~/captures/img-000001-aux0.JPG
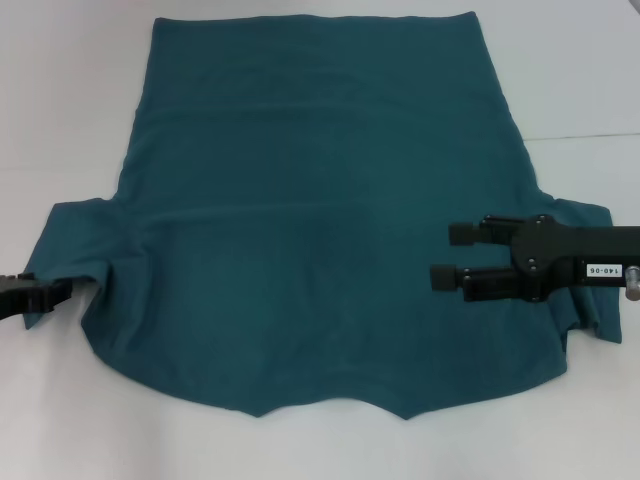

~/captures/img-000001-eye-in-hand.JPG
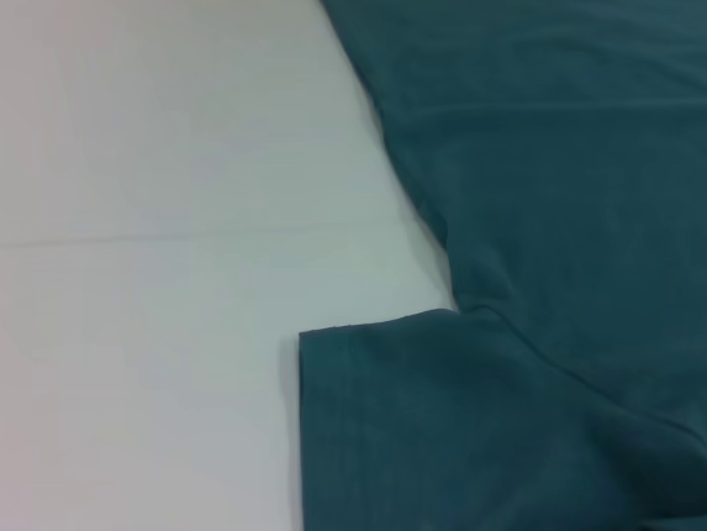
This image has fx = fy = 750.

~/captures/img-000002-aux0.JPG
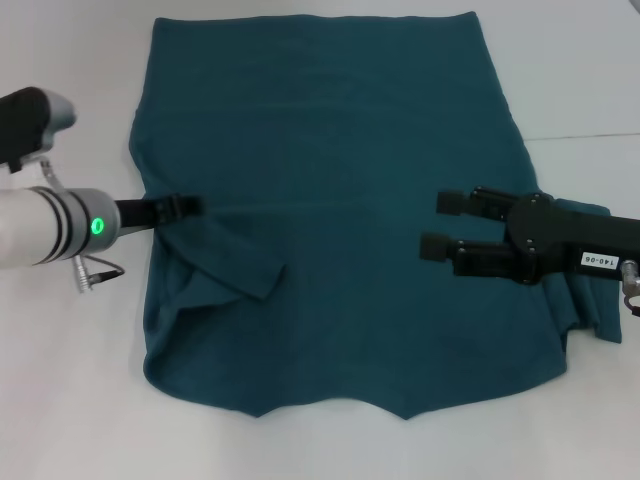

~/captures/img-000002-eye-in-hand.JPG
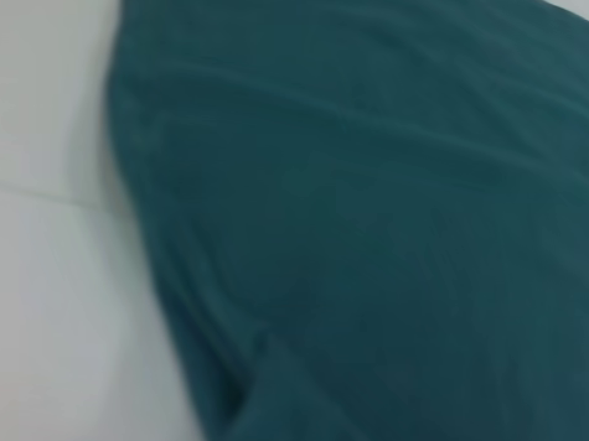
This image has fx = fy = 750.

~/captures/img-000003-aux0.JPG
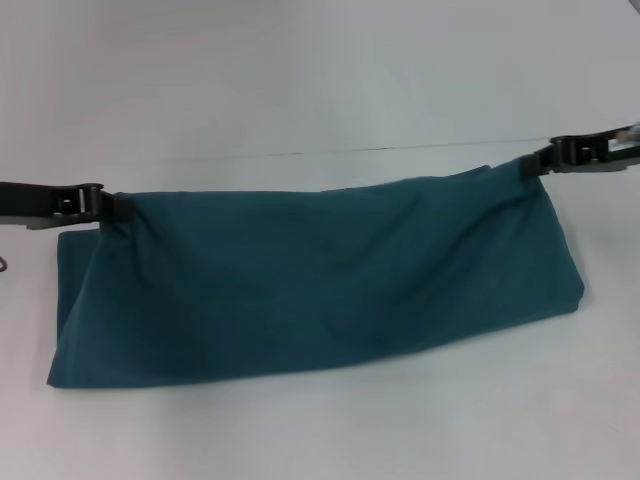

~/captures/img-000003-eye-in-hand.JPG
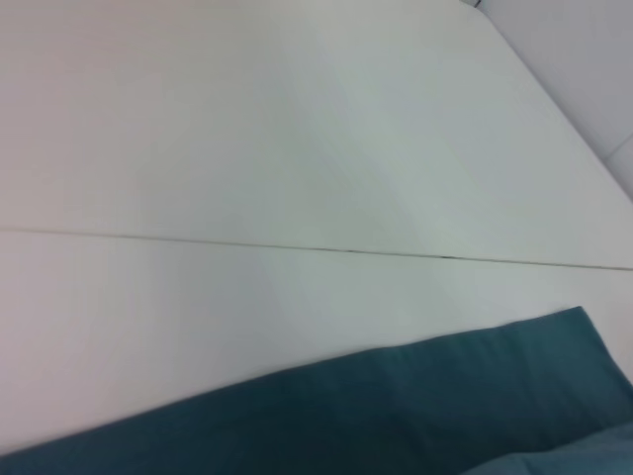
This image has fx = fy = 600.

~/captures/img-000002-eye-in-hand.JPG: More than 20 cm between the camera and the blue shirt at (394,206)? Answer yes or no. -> yes
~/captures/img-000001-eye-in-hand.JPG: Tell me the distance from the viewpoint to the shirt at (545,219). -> 37.5 cm
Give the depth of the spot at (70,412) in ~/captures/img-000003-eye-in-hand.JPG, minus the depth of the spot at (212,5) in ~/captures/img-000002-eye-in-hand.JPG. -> -12.6 cm
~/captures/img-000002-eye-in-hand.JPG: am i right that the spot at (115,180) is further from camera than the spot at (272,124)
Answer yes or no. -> no
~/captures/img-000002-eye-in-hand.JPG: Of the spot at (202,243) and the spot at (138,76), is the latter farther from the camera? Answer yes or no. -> yes
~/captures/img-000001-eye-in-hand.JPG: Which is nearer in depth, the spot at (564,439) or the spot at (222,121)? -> the spot at (564,439)
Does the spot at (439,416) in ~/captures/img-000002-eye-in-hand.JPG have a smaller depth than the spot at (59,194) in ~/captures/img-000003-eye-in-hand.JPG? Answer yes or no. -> yes
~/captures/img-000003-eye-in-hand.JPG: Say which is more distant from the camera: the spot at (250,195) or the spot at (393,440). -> the spot at (250,195)
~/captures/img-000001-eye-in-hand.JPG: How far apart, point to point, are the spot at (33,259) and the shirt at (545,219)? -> 23.8 cm
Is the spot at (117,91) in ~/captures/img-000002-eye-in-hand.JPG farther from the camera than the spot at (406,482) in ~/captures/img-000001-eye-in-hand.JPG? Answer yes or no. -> yes
